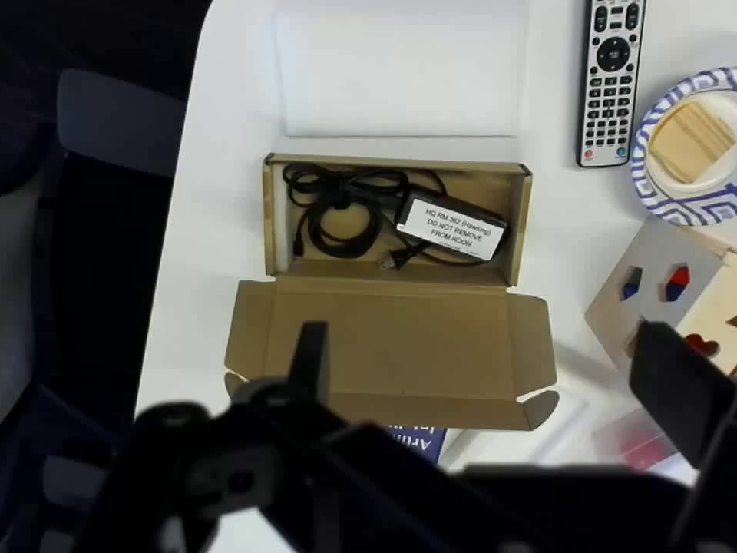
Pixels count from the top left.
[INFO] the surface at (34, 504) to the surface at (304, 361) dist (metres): 1.141
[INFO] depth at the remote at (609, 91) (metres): 0.526
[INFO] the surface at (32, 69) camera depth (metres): 1.293
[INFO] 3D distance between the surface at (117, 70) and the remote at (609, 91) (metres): 1.136
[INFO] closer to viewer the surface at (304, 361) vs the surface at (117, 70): surface at (304, 361)
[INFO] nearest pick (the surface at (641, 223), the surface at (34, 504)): surface at (641, 223)
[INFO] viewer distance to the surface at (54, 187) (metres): 0.946
